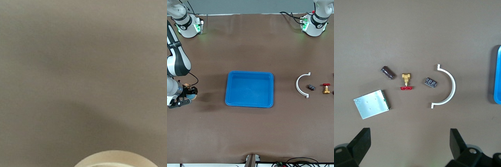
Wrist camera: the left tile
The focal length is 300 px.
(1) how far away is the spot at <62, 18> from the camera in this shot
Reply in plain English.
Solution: It's 256 mm away.
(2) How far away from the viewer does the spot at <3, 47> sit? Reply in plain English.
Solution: I'd say 274 mm.
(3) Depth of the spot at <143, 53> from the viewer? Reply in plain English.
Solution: The depth is 242 mm.
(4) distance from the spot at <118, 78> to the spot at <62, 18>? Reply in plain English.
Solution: The distance is about 68 mm.
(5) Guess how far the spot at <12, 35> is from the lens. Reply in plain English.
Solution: It's 270 mm away.
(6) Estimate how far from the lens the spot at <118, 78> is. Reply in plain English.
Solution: Roughly 250 mm from the viewpoint.
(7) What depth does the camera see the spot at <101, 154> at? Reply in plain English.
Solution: Its depth is about 146 mm.
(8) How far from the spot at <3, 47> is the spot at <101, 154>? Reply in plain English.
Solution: Around 162 mm, point to point.
